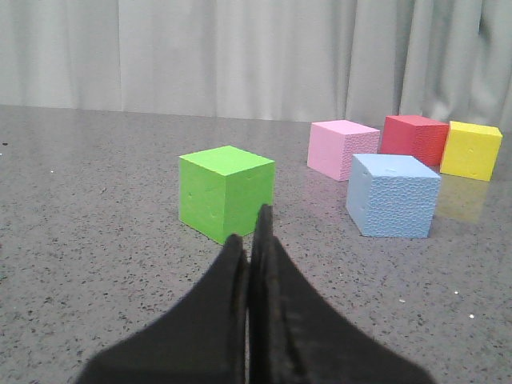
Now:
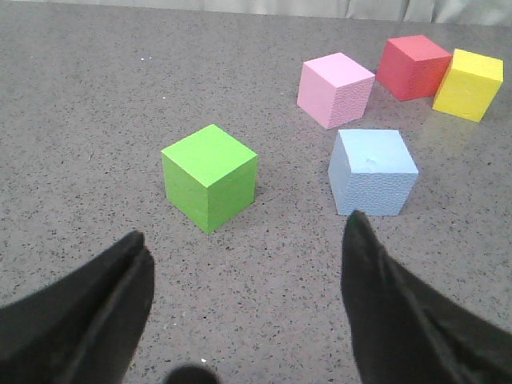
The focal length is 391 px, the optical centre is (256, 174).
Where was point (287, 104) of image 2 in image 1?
[298, 166]
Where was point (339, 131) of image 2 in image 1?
[354, 156]
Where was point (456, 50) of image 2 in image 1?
[451, 121]
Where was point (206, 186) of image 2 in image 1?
[224, 175]
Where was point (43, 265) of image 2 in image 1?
[38, 263]
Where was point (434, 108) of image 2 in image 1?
[442, 171]
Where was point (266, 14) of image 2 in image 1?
[272, 120]
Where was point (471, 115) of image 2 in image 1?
[480, 175]
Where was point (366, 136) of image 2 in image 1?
[382, 157]
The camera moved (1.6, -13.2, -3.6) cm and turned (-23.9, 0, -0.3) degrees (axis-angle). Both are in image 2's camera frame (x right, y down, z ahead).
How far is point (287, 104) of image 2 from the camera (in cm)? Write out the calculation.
Same point in image 1: (298, 166)
Lens distortion: small
Corrected for the turn = (298, 166) rotated by (23.9, 0, 0.3) degrees = (303, -9)
Disparity in y = -9 − 104 = -113 px
Pixels from centre = -9 − 174 = -183 px
Depth = (focal length × move down − pixels from centre × move ahead) / disparity = (391 × (-13.2) − (-183) × (-3.6)) / (-113) = (-5161.2 − 658.8) / (-113) = -5820 / (-113) = 51.5 cm
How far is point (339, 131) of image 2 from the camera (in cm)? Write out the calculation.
Same point in image 1: (354, 156)
Lens distortion: small
Corrected for the turn = (354, 156) rotated by (23.9, 0, 0.3) degrees = (366, -21)
Disparity in y = -21 − 131 = -152 px
Pixels from centre = -21 − 174 = -195 px
Depth = (focal length × move down − pixels from centre × move ahead) / disparity = (391 × (-13.2) − (-195) × (-3.6)) / (-152) = (-5161.2 − 702) / (-152) = -5863.2 / (-152) = 38.6 cm
